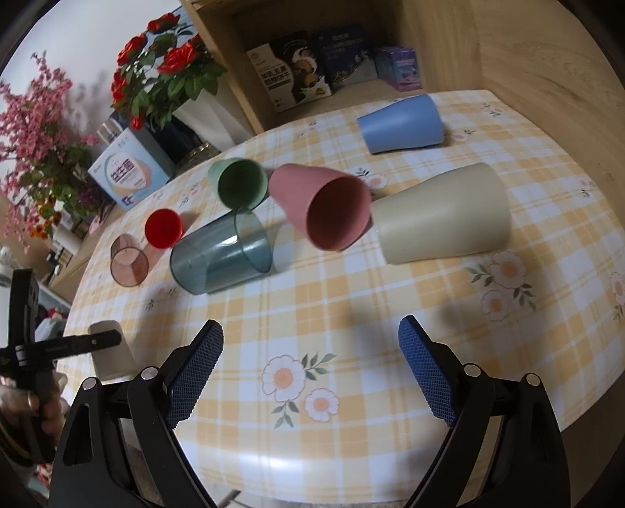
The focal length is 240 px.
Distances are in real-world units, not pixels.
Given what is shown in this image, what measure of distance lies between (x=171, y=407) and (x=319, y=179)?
0.180 meters

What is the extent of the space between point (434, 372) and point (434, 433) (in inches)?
3.72

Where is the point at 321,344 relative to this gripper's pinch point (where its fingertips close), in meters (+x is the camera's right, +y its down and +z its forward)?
(0.009, 0.032, 0.055)

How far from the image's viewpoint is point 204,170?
1.620 ft

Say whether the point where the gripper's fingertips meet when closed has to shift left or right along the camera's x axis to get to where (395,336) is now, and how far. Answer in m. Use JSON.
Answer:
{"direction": "right", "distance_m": 0.065}

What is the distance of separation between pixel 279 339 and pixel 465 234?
0.565 feet

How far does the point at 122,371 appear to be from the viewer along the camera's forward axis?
19.4 cm

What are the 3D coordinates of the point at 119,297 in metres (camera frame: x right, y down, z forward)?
(-0.349, 0.070, 0.343)

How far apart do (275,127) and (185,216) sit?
33.7cm

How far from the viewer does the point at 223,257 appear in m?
0.207

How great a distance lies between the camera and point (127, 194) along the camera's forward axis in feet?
2.137

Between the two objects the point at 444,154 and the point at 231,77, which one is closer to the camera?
the point at 444,154

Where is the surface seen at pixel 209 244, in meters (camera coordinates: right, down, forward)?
(-0.090, -0.014, 0.208)

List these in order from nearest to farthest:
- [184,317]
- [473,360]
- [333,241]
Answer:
[473,360] < [333,241] < [184,317]

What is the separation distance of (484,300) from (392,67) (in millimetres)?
583

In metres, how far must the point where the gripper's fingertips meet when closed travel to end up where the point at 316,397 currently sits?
0.075

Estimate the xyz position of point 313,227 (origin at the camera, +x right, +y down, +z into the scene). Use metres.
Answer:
(0.005, -0.031, 0.234)

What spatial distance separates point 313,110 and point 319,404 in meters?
0.624

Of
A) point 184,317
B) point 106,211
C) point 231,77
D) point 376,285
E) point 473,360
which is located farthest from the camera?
point 106,211

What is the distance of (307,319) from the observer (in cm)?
20.2

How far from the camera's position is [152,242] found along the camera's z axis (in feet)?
1.075

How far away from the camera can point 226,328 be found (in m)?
0.225

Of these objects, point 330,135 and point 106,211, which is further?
point 106,211

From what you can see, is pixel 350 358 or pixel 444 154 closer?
pixel 350 358

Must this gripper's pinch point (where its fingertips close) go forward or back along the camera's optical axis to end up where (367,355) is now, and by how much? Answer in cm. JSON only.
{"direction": "forward", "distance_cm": 3.8}

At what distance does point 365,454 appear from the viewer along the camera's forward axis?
4.85 inches

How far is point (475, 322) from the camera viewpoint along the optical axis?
0.483ft
